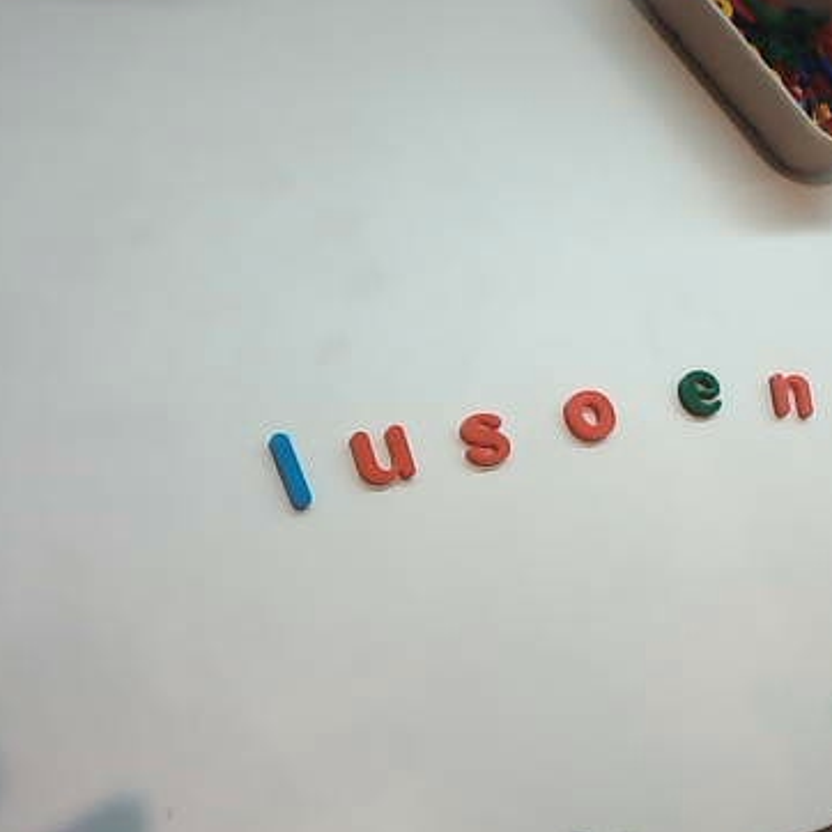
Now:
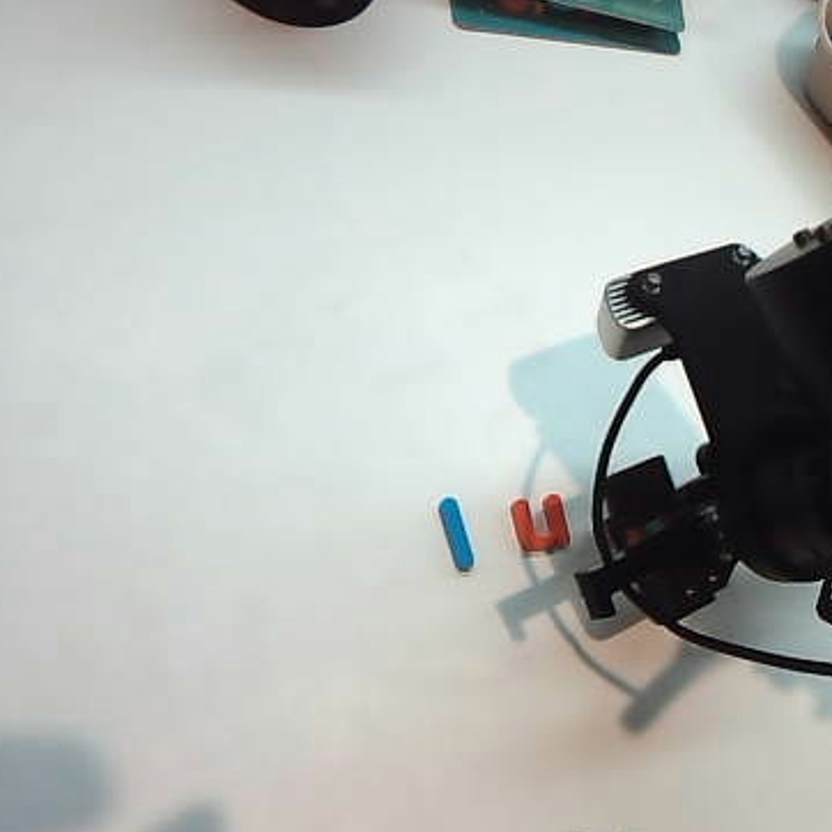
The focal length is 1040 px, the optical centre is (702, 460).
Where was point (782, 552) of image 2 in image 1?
moved
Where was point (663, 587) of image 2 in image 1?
moved
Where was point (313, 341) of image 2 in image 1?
[116, 272]
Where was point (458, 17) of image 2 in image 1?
out of view
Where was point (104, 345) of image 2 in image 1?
out of view
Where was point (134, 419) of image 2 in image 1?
out of view
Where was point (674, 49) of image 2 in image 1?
out of view
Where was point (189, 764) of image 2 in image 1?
[9, 728]
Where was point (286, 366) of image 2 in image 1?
[86, 300]
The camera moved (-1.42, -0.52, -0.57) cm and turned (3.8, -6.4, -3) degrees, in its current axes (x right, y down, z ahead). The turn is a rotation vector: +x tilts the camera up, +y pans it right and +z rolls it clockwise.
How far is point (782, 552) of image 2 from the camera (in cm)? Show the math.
In image 1: it moved, so can't triangulate
Depth ≈ 36.1 cm
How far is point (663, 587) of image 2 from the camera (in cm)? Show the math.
In image 1: it moved, so can't triangulate
Depth ≈ 37.6 cm
